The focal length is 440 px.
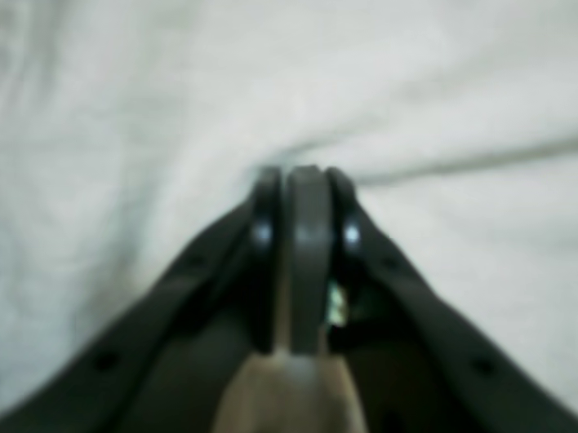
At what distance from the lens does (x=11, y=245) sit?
0.127 m

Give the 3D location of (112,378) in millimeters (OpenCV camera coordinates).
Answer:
(-24, 22, 60)

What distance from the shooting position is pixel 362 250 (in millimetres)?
90

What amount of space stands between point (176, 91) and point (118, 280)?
57 millimetres

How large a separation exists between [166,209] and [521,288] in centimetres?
10.5

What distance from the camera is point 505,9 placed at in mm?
109

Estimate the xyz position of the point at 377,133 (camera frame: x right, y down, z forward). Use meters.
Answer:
(0.023, -0.022, 0.117)

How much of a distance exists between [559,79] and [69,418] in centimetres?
12.8

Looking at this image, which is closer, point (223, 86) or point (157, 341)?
point (157, 341)

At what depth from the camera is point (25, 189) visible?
0.401ft

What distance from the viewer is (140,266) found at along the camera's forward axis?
5.04 inches

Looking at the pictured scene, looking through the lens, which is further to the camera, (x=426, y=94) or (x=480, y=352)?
(x=426, y=94)

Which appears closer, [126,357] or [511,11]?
[126,357]

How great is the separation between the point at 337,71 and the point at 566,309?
9.8 cm

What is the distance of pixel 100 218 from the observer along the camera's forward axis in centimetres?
12.4

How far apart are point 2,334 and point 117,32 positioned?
0.096m

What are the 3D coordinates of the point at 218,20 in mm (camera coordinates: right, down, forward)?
(-17, -48, 110)

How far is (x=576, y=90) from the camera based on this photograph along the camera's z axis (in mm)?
114

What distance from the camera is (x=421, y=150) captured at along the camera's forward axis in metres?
0.118

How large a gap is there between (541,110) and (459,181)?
0.027 meters

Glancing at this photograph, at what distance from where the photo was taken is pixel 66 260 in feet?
0.419
